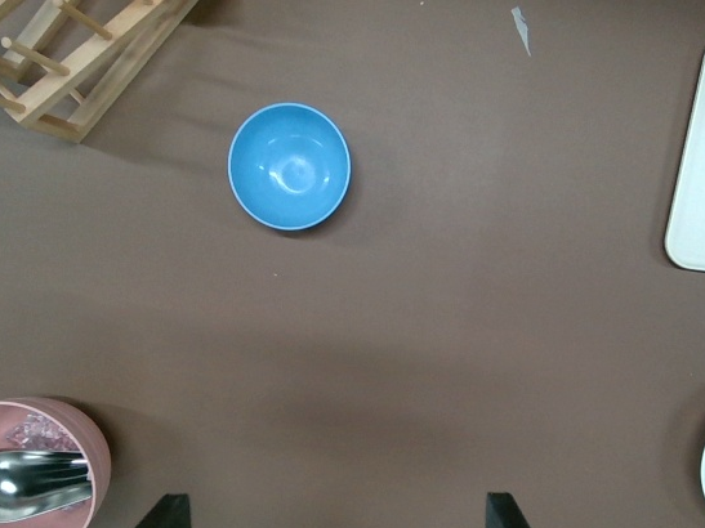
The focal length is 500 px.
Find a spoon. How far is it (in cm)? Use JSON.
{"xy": [8, 486], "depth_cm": 59.8}
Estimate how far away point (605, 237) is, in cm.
58.6
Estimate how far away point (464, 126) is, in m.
0.574
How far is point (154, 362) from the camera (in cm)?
63.7
